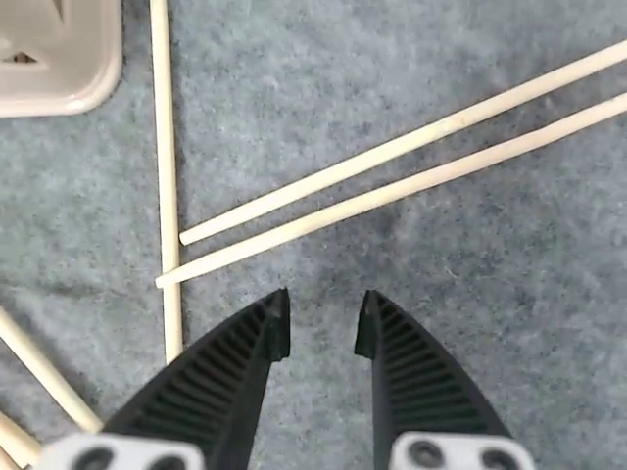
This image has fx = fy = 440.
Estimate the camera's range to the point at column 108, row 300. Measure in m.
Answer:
0.152
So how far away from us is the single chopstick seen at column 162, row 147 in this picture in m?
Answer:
0.151
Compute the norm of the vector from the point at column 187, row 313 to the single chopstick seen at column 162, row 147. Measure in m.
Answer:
0.058
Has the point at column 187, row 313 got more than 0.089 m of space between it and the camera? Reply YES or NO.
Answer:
YES
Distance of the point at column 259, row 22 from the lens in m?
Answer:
0.154
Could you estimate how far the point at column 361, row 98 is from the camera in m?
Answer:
0.151
